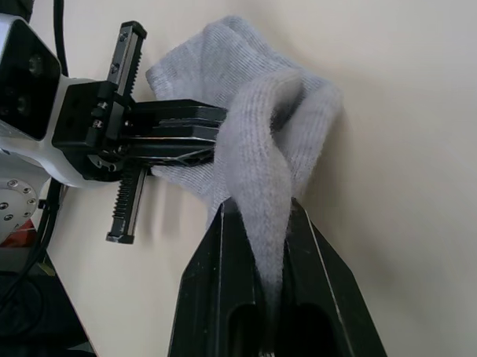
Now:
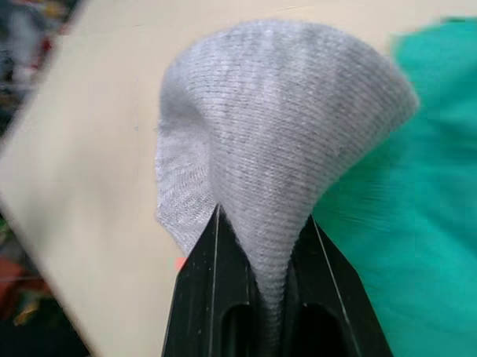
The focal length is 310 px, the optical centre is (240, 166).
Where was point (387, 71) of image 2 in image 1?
moved
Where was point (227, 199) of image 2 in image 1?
moved
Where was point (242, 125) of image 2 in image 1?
moved
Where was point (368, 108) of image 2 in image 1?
moved
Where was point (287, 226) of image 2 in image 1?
moved
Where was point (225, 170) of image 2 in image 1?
moved
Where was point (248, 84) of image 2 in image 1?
moved
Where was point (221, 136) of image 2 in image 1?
moved
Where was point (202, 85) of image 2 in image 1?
moved
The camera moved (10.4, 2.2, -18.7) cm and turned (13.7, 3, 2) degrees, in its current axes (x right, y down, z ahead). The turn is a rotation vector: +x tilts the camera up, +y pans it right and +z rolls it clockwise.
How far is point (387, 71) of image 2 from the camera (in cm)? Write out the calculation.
In image 1: it moved, so can't triangulate
Estimated depth: about 6.1 cm
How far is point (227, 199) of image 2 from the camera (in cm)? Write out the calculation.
In image 1: it moved, so can't triangulate
Estimated depth: about 6.6 cm
